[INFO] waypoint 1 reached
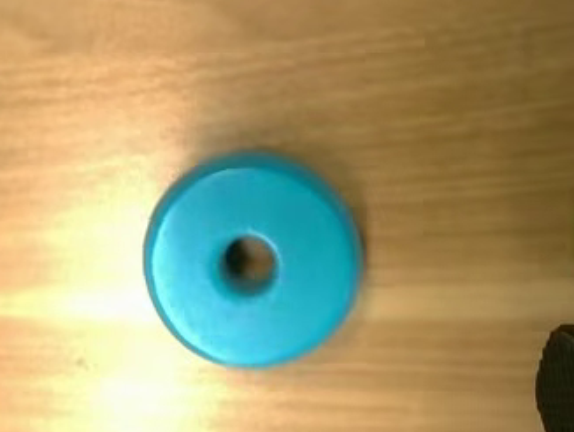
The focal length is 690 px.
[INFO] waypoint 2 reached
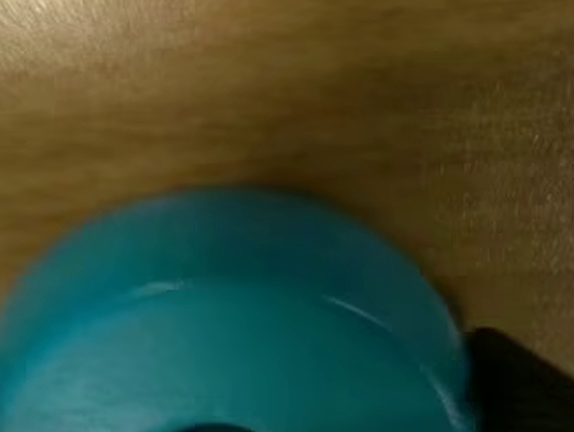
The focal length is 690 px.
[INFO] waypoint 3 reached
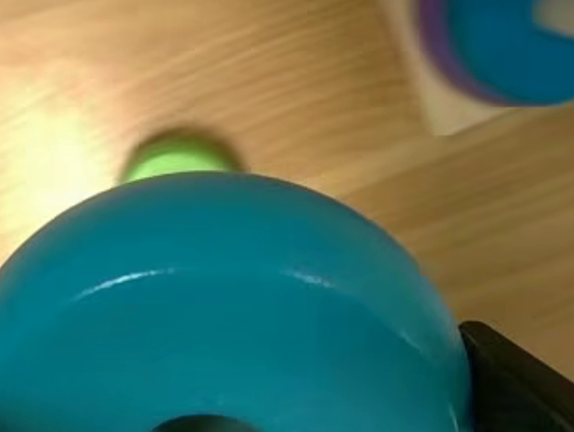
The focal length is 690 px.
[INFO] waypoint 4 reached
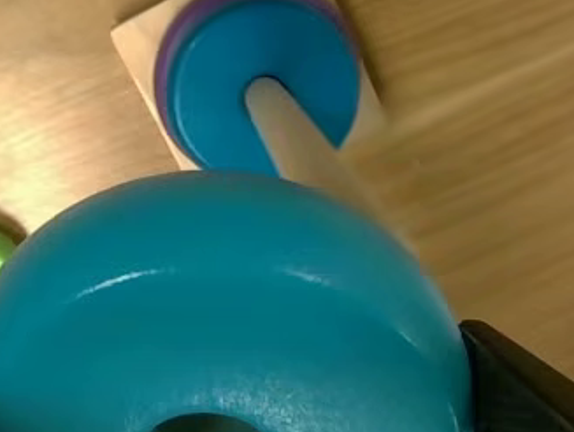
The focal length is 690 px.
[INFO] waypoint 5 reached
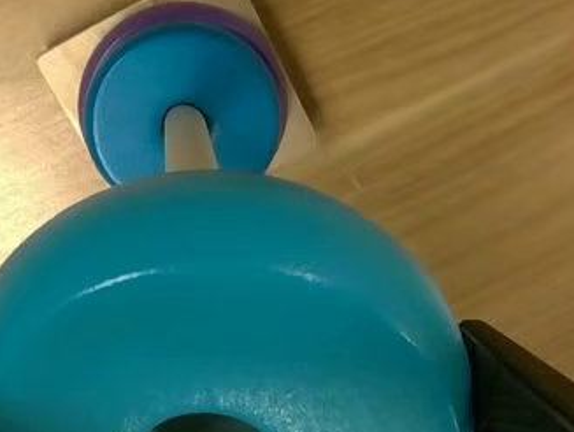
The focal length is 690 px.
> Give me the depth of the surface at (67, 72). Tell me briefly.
Looks like 25.2 centimetres.
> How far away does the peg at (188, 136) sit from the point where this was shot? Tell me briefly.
I'd estimate 19.2 centimetres.
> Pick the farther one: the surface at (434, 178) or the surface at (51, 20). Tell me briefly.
The more distant is the surface at (434, 178).
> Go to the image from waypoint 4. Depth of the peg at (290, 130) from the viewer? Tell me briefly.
I'd say 18.1 centimetres.
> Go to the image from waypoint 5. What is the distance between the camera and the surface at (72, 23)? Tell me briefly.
Close to 26.3 centimetres.
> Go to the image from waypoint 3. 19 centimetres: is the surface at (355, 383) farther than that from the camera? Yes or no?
No
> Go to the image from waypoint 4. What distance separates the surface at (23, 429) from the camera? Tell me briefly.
It's 7.7 centimetres away.
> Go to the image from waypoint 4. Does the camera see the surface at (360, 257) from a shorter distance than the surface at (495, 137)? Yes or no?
Yes
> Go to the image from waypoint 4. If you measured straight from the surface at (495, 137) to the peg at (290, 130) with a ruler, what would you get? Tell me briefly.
About 16.2 centimetres, straight-line.
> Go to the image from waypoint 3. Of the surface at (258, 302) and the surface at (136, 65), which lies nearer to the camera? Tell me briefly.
The nearer one is the surface at (258, 302).
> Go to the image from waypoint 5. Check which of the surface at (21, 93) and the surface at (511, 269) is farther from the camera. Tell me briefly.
The surface at (511, 269), by depth.
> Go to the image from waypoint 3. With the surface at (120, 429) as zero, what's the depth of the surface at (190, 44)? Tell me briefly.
The gap is 19.7 centimetres.
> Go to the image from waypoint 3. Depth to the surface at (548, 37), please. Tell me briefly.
23.1 centimetres, roughly.
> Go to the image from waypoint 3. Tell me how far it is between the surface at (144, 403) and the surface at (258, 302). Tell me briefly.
They're about 1.7 centimetres apart.
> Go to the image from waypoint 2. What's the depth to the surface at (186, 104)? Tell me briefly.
Close to 8.1 centimetres.
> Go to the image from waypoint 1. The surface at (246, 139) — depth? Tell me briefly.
Somewhere near 21.0 centimetres.
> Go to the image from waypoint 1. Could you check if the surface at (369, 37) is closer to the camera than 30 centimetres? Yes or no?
Yes
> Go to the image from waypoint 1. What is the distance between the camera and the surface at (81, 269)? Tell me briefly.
Maybe 21.8 centimetres.
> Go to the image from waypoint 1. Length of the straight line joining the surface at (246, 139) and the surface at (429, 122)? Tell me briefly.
5.5 centimetres
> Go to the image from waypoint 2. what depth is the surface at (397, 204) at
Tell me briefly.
Roughly 9.0 centimetres from the viewpoint.
